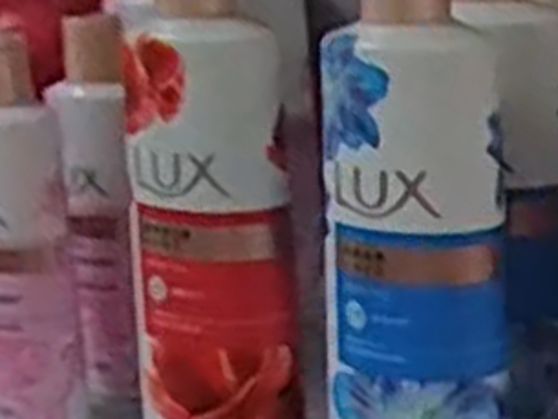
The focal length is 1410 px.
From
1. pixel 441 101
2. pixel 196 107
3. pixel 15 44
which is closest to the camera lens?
pixel 441 101

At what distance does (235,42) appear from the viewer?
511 millimetres

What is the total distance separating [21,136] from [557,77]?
212mm

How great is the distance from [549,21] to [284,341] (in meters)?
0.157

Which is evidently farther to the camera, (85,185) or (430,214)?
(85,185)

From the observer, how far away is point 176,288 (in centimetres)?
54.2

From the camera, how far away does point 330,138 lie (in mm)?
488

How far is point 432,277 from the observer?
19.03 inches

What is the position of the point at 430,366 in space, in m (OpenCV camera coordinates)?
(0.053, 0.055, 0.487)

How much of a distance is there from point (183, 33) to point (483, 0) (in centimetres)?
10.9

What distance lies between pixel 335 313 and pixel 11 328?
159 millimetres

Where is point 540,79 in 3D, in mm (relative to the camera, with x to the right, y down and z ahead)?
(97, -48, 520)

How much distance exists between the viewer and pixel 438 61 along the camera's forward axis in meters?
0.453

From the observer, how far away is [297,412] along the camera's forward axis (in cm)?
54.5

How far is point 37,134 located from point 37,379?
104mm

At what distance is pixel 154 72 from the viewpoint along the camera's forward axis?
51.7cm

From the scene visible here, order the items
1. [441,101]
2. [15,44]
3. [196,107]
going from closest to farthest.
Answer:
[441,101] → [196,107] → [15,44]

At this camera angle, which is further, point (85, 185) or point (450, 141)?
point (85, 185)

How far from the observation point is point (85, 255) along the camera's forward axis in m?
0.606

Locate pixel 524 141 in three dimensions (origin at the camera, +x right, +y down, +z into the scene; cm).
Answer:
(9.1, -2.5, 52.1)

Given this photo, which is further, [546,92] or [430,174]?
[546,92]

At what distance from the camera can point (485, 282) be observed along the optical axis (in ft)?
1.590
